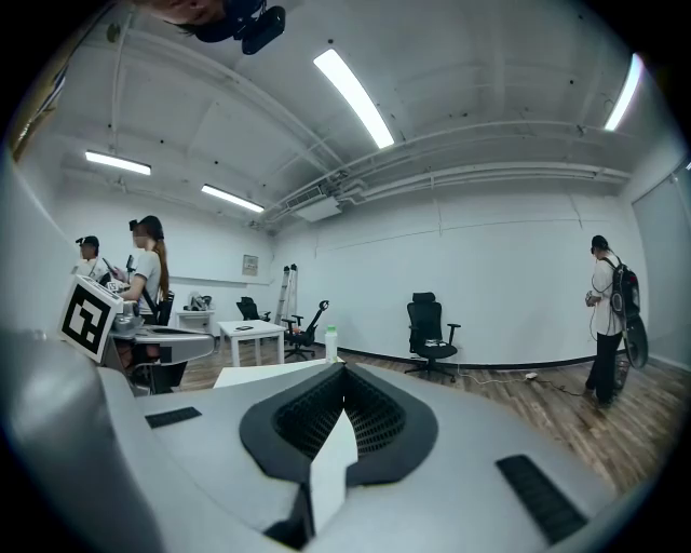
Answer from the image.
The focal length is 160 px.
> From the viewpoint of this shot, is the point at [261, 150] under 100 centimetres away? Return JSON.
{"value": false}
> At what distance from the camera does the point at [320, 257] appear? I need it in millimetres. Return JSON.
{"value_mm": 3627}
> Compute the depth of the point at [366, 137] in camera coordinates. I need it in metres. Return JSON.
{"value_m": 2.141}
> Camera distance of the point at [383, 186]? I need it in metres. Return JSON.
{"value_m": 2.290}
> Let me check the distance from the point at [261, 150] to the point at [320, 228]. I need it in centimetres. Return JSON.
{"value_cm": 201.4}
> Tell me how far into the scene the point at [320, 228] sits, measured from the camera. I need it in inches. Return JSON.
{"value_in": 146.1}
